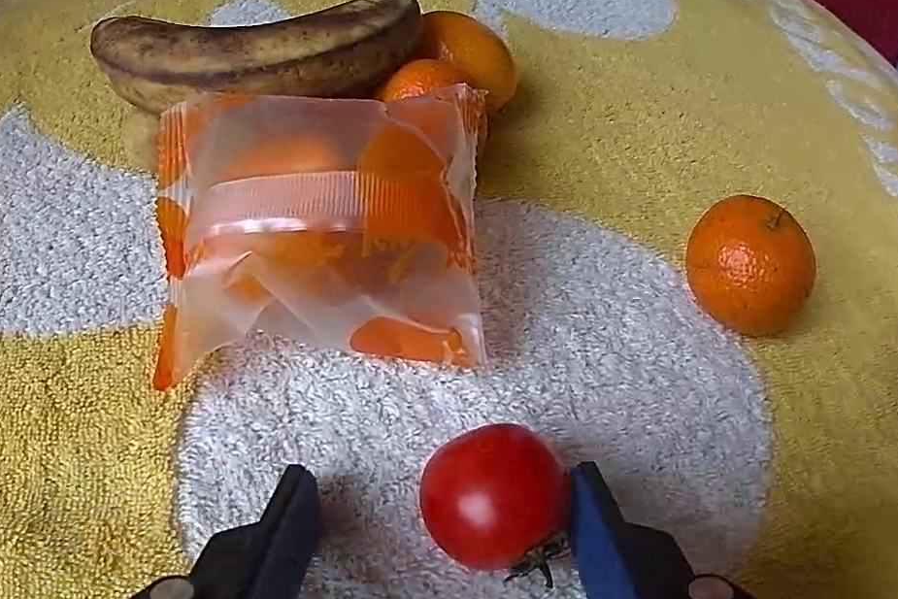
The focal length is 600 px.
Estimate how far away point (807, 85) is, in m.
0.265
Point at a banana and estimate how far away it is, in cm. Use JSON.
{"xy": [341, 49], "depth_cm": 14.8}
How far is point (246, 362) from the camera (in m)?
0.143
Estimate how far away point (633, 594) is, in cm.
7.8
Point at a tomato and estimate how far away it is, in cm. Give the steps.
Position in the image: (492, 491)
Edge pixels: (432, 538), (553, 453)
Size in the image = √((553 − 432)² + (538 − 453)²) = 148 px
True size ≈ 2.8 cm
Depth = focal length × true size / size in the image = 600 × 2.8 / 148 = 11.4 cm
